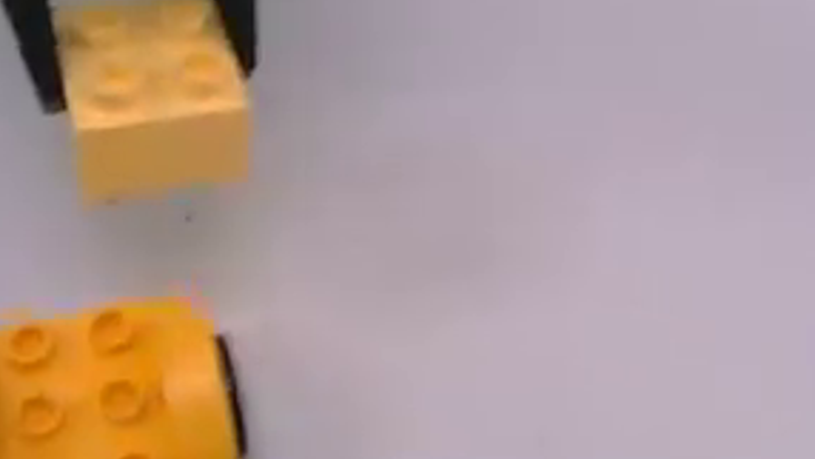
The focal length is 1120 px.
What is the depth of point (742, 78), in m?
0.317
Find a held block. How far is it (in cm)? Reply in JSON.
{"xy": [158, 129], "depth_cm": 19.7}
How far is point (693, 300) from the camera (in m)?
0.271
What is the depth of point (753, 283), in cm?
27.6
